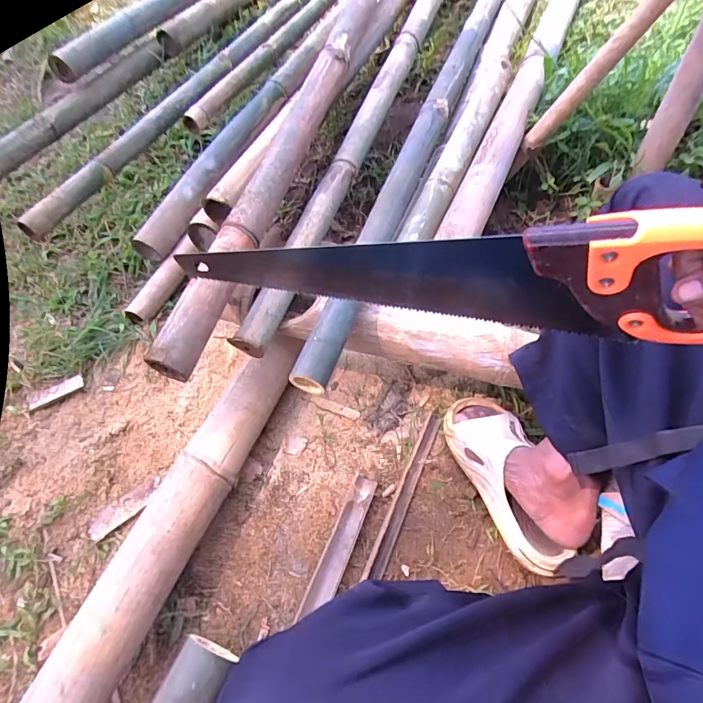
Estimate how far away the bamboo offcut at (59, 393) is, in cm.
76.8
